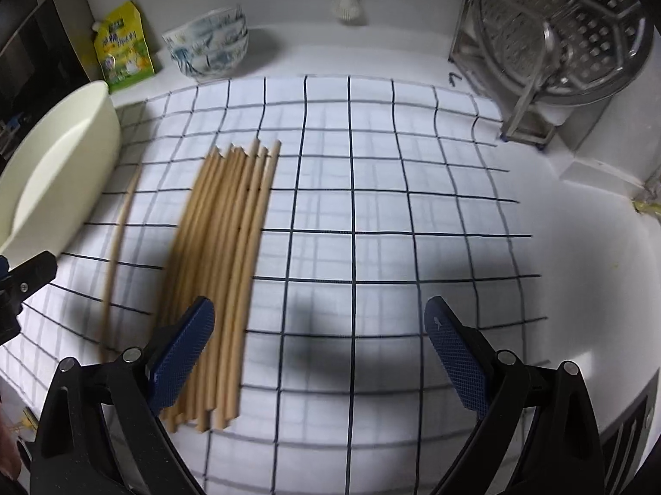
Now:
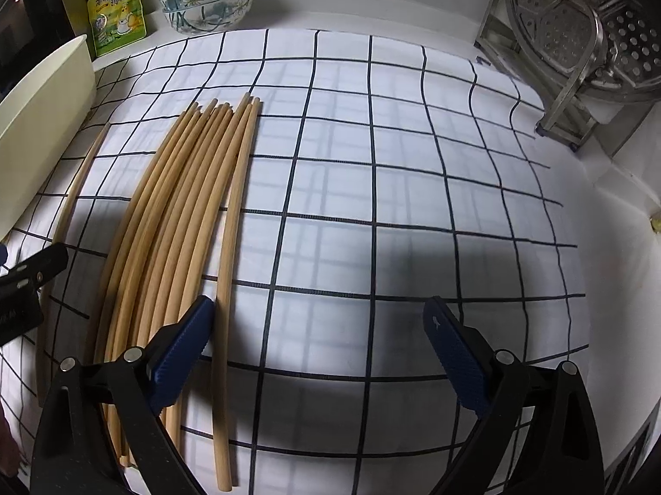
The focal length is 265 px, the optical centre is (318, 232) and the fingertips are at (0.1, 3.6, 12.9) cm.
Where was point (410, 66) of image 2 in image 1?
[382, 101]
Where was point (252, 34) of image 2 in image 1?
[253, 81]
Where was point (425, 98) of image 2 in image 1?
[395, 126]
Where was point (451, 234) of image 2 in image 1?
[411, 236]
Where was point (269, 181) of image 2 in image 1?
[279, 208]
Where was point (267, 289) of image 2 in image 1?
[283, 281]
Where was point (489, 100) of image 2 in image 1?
[451, 120]
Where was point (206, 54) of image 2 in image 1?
[216, 100]
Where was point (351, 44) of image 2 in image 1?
[333, 86]
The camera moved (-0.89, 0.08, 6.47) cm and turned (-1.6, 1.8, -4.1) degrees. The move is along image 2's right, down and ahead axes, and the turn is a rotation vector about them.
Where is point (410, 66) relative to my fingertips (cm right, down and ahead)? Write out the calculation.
Match in image 1: (382, 101)
Lens distortion: too large to triangulate
Estimated depth ≈ 18.5 cm
Right of the camera ≈ 7.8 cm
Down from the camera ≈ -14.3 cm
From the fingertips = (right, down, depth) - fingertips = (7.8, -14.3, 18.5) - (0.1, 3.6, 12.9) = (7.7, -17.9, 5.6) cm
Would the fingertips close on that exact spot? no
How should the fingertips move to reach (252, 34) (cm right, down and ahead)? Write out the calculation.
Match in image 1: (253, 81)
Lens distortion: too large to triangulate
Estimated depth ≈ 19.2 cm
Right of the camera ≈ -6.2 cm
Down from the camera ≈ -18.7 cm
From the fingertips = (right, down, depth) - fingertips = (-6.2, -18.7, 19.2) - (0.1, 3.6, 12.9) = (-6.3, -22.3, 6.3) cm
Would the fingertips close on that exact spot? no
